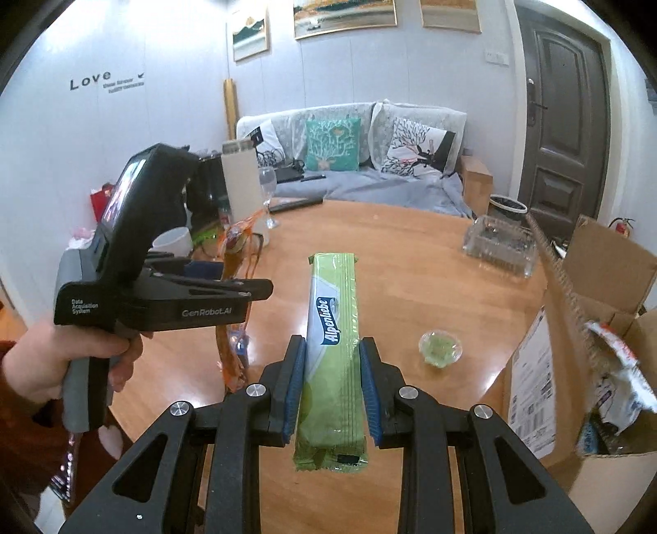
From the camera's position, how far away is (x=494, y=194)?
133.8 centimetres

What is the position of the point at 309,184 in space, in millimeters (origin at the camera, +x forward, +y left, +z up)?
(1316, 96, 522)

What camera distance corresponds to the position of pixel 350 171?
1462 millimetres

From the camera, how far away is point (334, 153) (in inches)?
57.88

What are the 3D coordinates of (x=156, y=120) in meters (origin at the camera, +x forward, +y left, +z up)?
(1.241, 1.237, 1.150)

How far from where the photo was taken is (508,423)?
0.469 feet

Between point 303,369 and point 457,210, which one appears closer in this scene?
point 303,369

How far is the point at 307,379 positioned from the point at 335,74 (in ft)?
6.531

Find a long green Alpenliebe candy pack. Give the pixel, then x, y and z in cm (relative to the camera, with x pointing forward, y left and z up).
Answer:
[335, 304], at (13.8, -0.4, -1.3)

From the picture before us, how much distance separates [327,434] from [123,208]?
0.139 m

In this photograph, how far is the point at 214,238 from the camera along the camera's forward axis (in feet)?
1.676

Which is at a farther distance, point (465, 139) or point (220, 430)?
point (465, 139)

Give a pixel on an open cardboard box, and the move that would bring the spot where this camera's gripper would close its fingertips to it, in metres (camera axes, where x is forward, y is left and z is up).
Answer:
(534, 370), offset (0.006, -0.157, -0.032)

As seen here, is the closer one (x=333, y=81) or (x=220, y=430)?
(x=220, y=430)

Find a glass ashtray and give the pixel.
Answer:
(499, 247)

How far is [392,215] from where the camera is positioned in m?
0.575

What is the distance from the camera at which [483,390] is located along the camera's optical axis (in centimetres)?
20.2

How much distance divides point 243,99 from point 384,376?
245.6cm

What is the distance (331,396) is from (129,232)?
0.125 m

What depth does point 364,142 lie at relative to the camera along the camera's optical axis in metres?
1.477
